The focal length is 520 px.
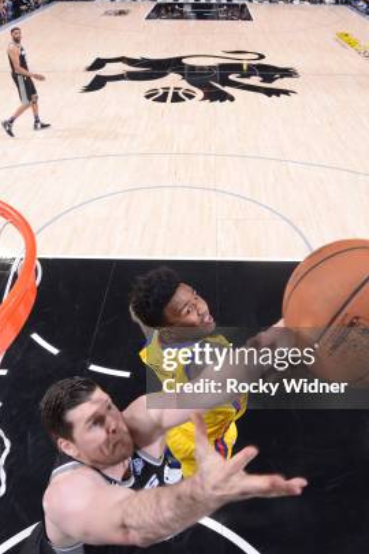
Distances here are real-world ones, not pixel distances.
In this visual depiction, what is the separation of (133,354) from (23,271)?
1.40 m

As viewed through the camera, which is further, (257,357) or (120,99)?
(120,99)

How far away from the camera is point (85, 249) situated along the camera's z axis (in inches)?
188

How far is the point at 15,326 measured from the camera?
86.7 inches

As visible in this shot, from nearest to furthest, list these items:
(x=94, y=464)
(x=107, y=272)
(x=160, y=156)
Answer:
(x=94, y=464), (x=107, y=272), (x=160, y=156)

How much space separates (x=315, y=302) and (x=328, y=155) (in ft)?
15.7

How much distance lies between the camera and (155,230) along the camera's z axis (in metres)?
5.06

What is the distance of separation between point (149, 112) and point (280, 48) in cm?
562

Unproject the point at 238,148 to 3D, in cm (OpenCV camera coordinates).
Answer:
(72, -172, 683)

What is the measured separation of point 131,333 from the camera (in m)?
3.76

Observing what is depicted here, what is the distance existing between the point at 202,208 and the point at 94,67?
6466mm

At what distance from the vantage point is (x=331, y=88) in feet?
30.4

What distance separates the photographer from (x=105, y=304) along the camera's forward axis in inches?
160

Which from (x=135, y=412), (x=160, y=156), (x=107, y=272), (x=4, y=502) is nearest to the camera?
(x=135, y=412)

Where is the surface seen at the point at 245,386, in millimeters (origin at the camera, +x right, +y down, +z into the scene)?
(245, 434, 2130)

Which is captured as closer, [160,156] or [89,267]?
[89,267]

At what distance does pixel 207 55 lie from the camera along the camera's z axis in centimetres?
1114

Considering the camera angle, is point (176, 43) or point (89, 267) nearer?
point (89, 267)

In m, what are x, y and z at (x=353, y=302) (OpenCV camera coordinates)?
(0.76, 0.11, 2.32)

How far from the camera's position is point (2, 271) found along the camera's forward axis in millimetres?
4531

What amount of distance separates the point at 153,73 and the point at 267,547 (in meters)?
9.18

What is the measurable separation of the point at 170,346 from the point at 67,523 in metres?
0.72

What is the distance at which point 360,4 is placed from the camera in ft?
60.2
